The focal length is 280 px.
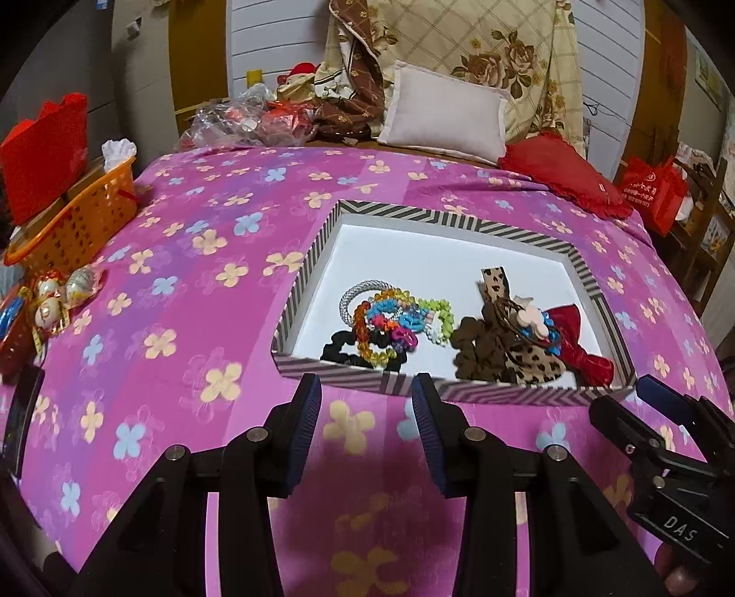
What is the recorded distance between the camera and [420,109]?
2.350 feet

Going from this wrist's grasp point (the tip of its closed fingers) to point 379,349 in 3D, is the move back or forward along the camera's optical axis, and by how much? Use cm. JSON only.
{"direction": "forward", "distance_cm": 9.1}

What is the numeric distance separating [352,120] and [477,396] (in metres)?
0.82

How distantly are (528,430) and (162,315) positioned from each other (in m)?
0.36

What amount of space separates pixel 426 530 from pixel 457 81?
112.0cm

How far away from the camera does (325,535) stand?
13.3cm

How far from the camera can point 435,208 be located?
412mm

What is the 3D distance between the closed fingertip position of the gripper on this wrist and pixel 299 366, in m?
0.07

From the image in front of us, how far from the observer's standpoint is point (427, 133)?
720mm

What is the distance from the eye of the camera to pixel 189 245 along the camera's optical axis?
0.30 metres

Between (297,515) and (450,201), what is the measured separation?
462 mm

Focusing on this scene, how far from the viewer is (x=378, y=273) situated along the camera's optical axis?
293 mm

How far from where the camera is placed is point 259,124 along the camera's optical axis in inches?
27.46

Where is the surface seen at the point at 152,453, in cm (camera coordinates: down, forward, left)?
(11.3, 15.0, 16.8)

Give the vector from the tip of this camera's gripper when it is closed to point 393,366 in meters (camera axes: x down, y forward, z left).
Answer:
(0.009, 0.082, -0.020)

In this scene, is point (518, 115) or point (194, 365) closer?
point (194, 365)

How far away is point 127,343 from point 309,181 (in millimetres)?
387

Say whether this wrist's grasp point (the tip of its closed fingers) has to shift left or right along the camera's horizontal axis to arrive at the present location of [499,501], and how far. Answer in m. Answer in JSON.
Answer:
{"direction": "right", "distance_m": 0.031}

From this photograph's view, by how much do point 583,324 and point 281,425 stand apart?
12.99 inches

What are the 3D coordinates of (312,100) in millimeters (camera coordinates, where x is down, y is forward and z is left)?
(-690, 737, 185)

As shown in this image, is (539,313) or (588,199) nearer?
(539,313)

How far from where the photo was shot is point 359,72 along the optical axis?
2.183 ft

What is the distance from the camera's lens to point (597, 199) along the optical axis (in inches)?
19.66

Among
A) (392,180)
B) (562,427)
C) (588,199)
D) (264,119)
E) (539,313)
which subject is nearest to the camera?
(562,427)

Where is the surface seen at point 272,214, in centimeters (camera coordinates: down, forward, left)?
(-12.7, 35.4, 12.9)

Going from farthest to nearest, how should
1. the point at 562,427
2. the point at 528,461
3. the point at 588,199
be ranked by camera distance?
the point at 588,199 → the point at 562,427 → the point at 528,461

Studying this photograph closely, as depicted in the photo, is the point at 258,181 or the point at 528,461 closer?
the point at 528,461
